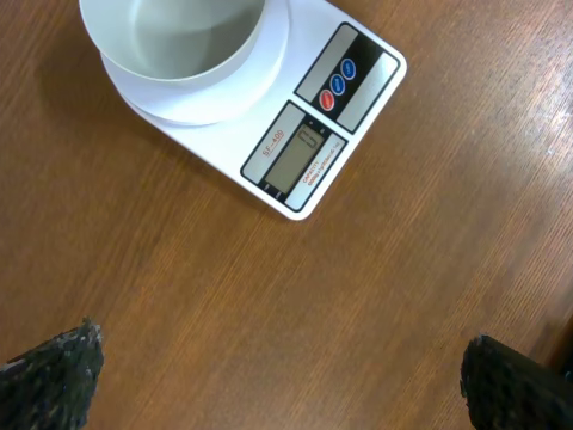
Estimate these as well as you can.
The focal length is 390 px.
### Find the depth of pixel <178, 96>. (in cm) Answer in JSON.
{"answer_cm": 28.1}

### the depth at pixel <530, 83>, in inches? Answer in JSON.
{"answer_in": 12.0}

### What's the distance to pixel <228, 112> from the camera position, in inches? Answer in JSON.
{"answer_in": 11.2}

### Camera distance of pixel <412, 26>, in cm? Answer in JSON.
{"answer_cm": 31.3}

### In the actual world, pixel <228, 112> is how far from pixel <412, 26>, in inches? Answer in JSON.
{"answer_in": 6.6}

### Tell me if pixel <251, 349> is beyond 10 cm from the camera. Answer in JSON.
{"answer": true}

